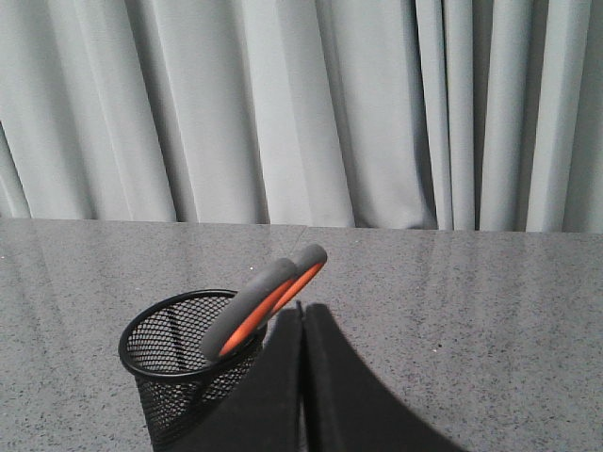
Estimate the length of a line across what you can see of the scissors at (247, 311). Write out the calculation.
Physical span ≈ 7.7 cm
Edges: (204, 354), (317, 244)
Span in pixels = √((317 - 204)² + (354 - 244)²) = 158 px
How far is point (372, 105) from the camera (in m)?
0.618
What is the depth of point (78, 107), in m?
0.734
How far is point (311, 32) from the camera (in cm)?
57.6
